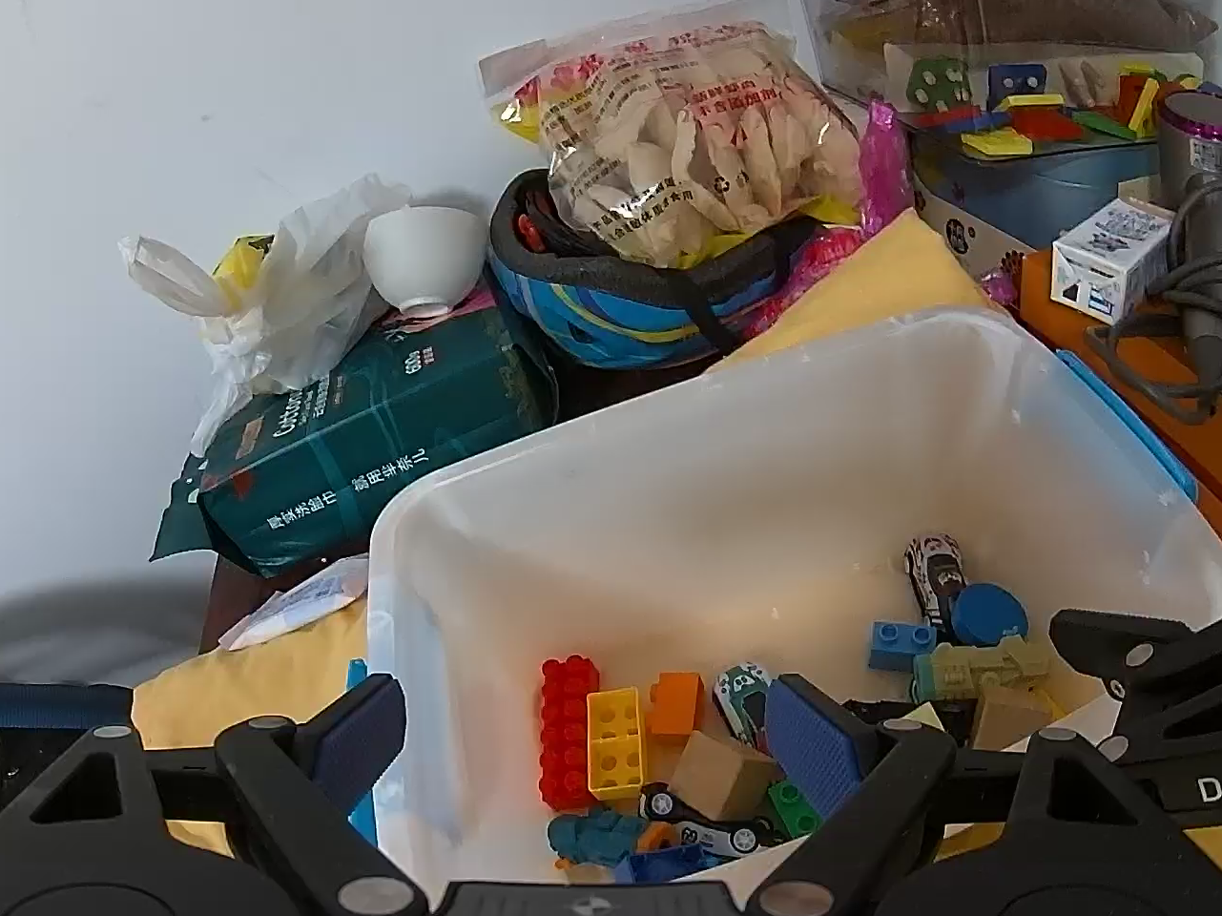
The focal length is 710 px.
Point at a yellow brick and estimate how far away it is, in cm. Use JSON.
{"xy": [615, 739], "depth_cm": 30.4}
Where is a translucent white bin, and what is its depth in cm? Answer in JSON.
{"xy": [680, 410], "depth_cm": 26.6}
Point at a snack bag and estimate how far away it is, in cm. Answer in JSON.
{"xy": [699, 143], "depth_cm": 40.9}
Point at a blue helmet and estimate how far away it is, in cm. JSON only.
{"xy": [632, 305], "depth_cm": 44.6}
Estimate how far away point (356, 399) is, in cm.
47.0
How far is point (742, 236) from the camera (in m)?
0.444
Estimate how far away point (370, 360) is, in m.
0.503
